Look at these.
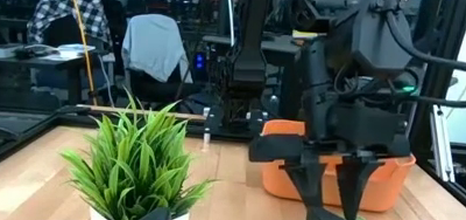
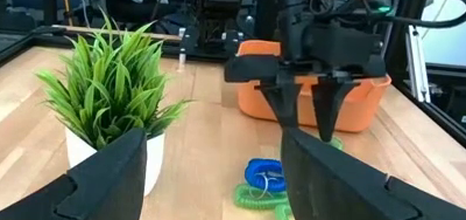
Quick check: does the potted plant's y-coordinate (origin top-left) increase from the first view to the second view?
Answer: No.
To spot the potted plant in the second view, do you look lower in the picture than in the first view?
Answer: No.
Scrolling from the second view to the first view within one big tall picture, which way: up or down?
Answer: Up.
